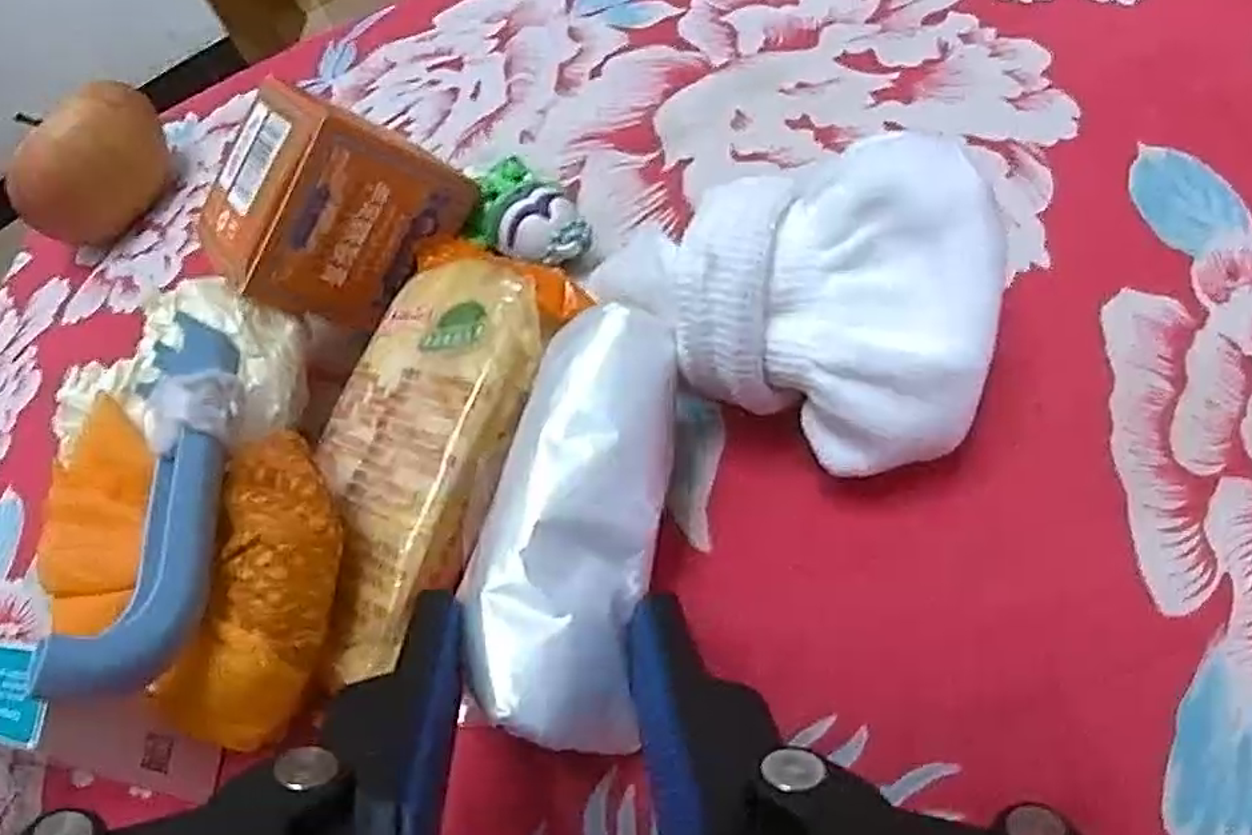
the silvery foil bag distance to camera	0.119 m.
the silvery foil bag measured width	0.027 m.
